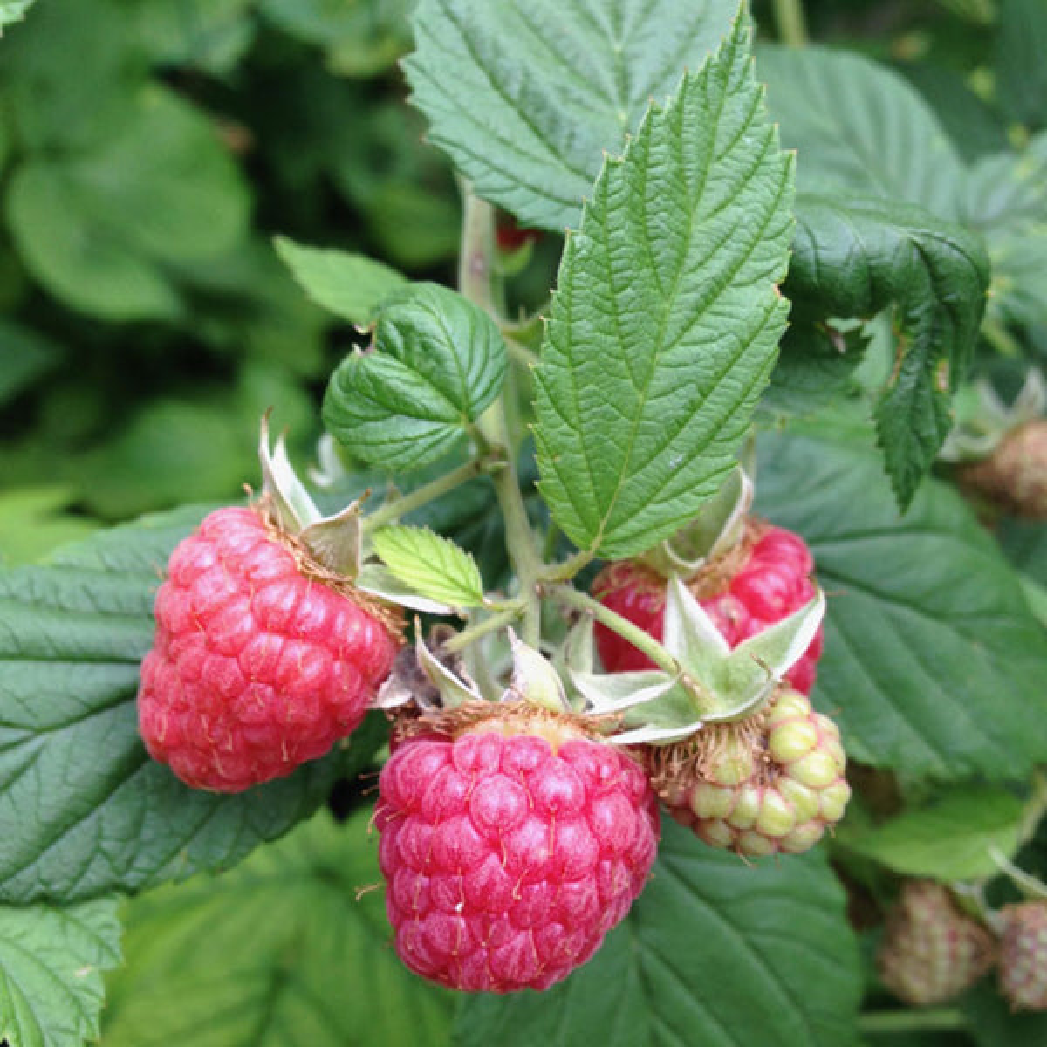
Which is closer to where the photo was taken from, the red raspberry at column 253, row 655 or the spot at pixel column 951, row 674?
red raspberry at column 253, row 655

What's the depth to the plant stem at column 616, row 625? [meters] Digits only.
0.127

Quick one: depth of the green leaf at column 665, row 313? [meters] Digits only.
0.124

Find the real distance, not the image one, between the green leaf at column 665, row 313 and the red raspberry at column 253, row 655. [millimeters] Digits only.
38

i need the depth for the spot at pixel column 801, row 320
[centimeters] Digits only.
14.5

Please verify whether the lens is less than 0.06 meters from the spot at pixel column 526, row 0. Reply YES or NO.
NO.

